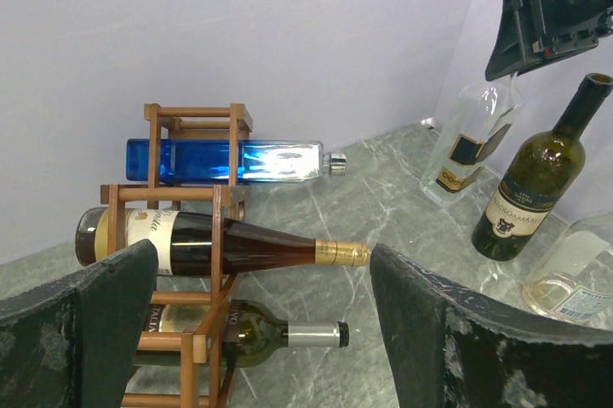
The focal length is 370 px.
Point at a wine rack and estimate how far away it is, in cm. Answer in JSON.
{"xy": [197, 343], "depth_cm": 25.4}
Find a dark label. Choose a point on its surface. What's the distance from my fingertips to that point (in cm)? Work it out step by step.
Where the fingertips would meet: pixel (262, 249), depth ≈ 14.9 cm
Dark label: pixel (232, 329), depth ≈ 38.9 cm
Ahead = object depth − fingertip depth = 38.9 − 14.9 = 24.0 cm
Right of the fingertips ≈ -4.2 cm
Down from the fingertips ≈ 11.3 cm
Total distance = √(ahead² + right² + down²) = √(24.0² + (-4.2)² + 11.3²) = 26.9 cm
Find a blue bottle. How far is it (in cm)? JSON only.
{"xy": [284, 161], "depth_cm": 51.5}
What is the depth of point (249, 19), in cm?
54.4
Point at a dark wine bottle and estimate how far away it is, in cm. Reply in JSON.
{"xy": [259, 333], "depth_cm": 40.1}
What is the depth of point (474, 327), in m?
0.07
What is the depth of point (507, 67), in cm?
40.5
